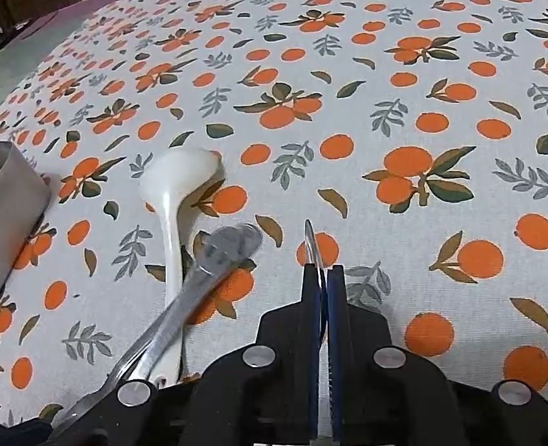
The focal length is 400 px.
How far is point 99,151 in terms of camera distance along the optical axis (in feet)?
1.02

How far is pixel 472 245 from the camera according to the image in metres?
0.17

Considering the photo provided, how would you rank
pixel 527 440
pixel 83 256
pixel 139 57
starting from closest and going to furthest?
pixel 527 440 < pixel 83 256 < pixel 139 57

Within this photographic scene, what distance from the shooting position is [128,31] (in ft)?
1.63

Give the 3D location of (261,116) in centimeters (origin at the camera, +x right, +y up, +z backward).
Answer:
(-1.0, 7.5, -27.5)

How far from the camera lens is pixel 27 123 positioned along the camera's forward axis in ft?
1.34

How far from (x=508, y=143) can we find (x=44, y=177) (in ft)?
1.20

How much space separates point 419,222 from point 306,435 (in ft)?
0.47

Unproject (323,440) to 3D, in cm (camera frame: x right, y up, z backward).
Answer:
(1.7, -8.6, -13.9)

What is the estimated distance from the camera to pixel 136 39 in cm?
46.0

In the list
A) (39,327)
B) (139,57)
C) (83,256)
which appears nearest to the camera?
(39,327)

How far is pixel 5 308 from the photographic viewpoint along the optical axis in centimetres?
23.3

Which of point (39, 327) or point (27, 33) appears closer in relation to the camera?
point (39, 327)

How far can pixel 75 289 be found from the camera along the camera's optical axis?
0.23 meters

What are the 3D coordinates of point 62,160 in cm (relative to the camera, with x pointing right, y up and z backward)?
(-19.4, 5.1, -32.3)

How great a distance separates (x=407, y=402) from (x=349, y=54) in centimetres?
28.8

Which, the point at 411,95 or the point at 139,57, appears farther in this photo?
the point at 139,57

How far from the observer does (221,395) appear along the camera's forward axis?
7.1 cm

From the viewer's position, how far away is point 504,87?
0.744ft

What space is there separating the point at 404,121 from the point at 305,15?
206mm

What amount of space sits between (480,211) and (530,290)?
0.163ft

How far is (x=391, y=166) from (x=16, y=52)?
89.5 cm
